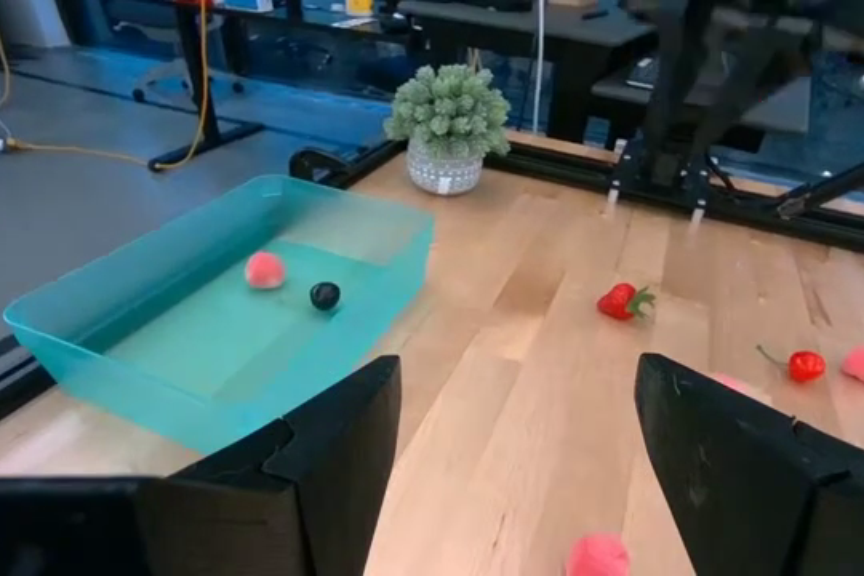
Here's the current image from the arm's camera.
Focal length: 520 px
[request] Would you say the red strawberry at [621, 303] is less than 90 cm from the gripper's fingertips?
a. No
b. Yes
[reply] b.
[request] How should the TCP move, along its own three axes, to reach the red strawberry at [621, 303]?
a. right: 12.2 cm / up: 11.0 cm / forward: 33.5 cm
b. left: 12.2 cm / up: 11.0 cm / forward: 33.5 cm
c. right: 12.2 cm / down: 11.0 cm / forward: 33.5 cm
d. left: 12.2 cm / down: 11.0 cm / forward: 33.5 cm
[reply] c.
